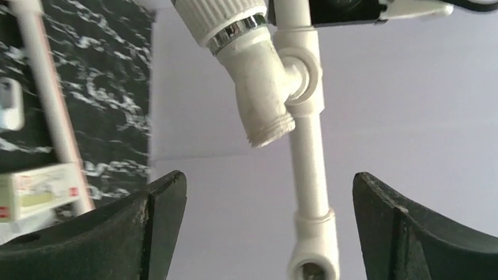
forward TCP travel left to the small white box located at <23, 192>	12.3 centimeters
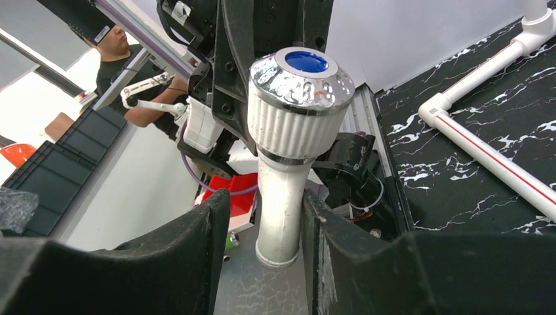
forward TCP travel left to the pipe located at <534, 190>	9.3 centimeters
